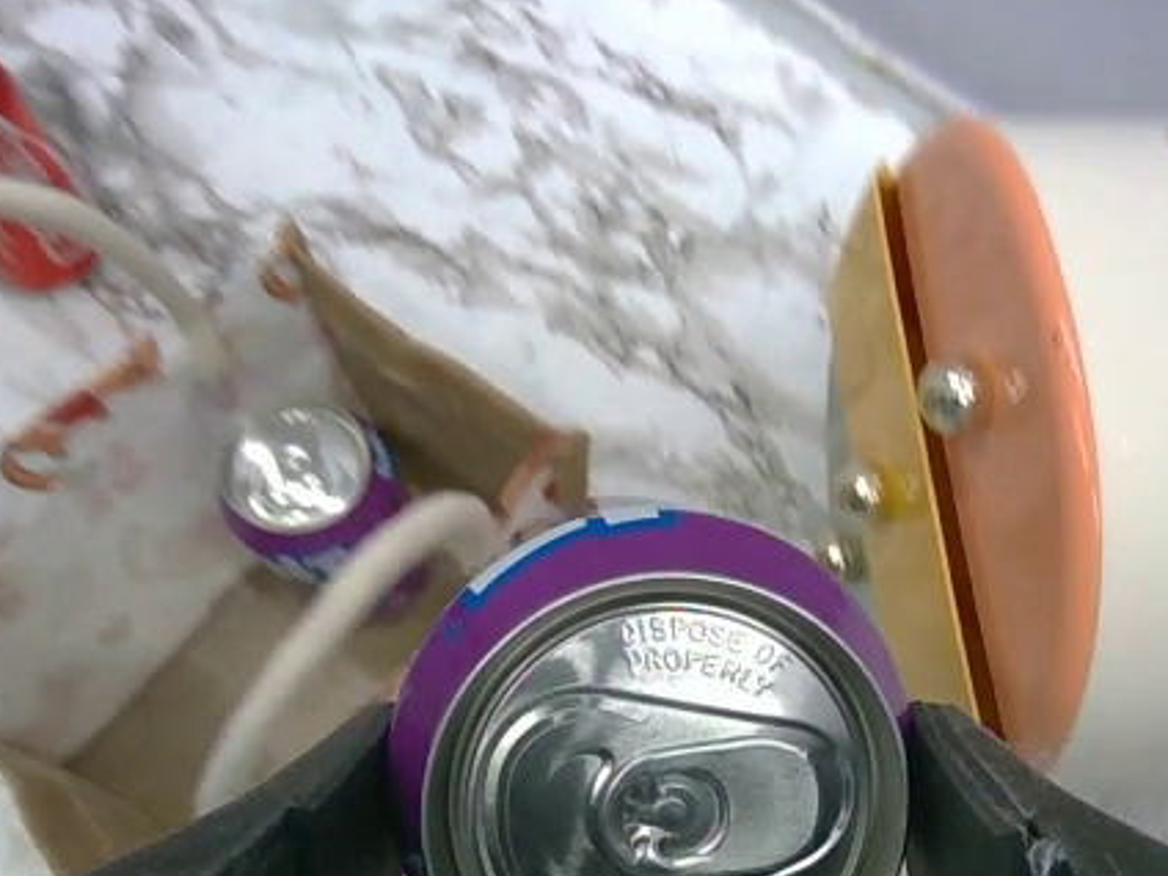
the purple can at (307, 488) breadth (m):
0.06
depth of the canvas bag at (86, 623) (m):
0.41
the purple can at (307, 488) depth value (m):
0.39
